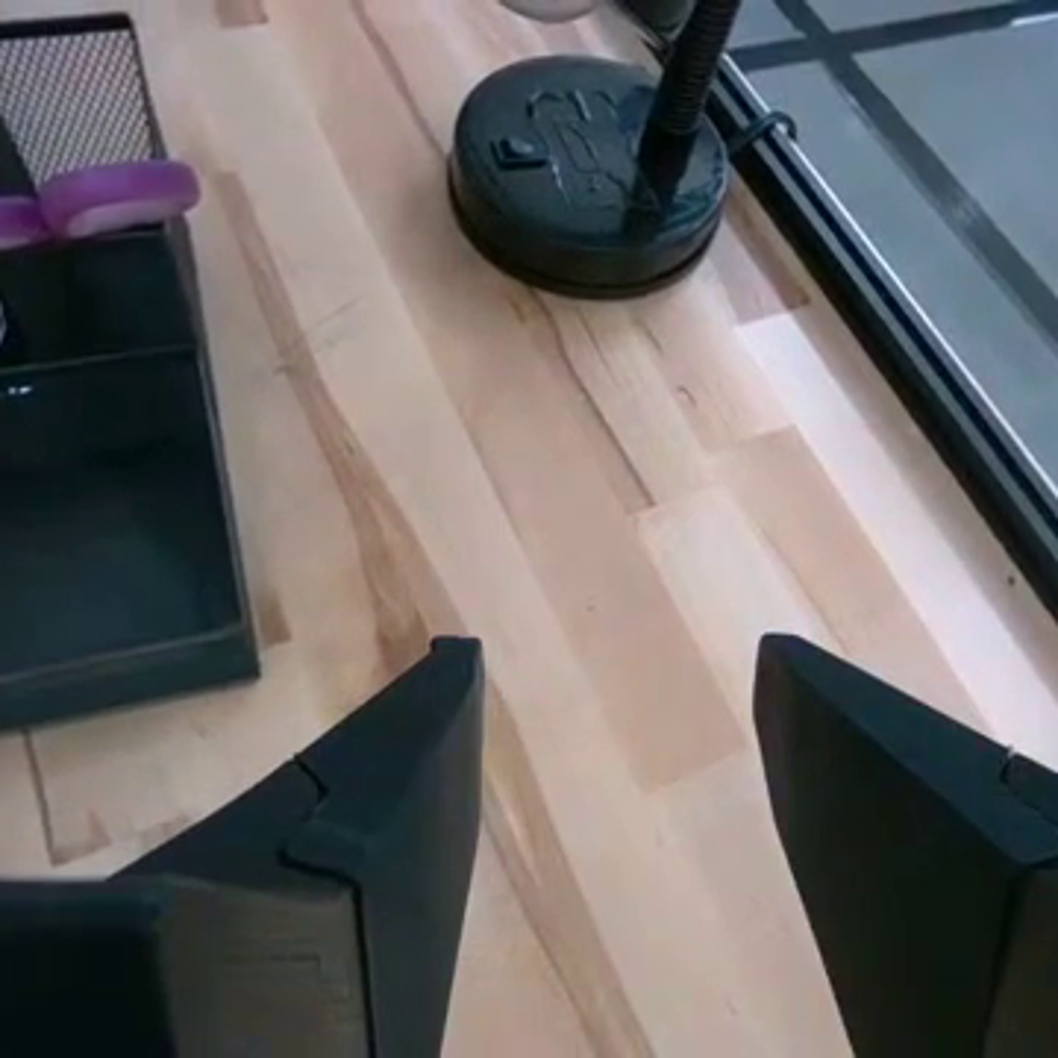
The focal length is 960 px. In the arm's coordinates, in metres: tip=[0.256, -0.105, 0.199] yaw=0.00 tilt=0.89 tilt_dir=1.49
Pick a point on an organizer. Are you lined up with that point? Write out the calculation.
Organizer: at (39, 454)
Where the gripper would land if lowered straight down: (515, 936)
Error right in the image ~ -0.171 m
Error up in the image ~ 0.151 m
Image right, in the arm's axes = (cos(yaw), sin(yaw)) = (cos(0.00), sin(0.00)) = (1.000, 0.000)
Image up, in the arm's axes = (-sin(yaw), cos(yaw)) = (0.000, 1.000)
Move = error right * image right + error up * image up = -0.171 * (1.000, 0.000) + 0.151 * (0.000, 1.000) = (-0.171, 0.151) m
Goal = tip + move = (0.256, -0.105) + (-0.171, 0.151) = (0.085, 0.046) m
Distance to move = sqrt((-0.171)**2 + 0.151**2) = 0.228 m
Lined up (within 0.02 m)? 0.228 >= 0.02, so no
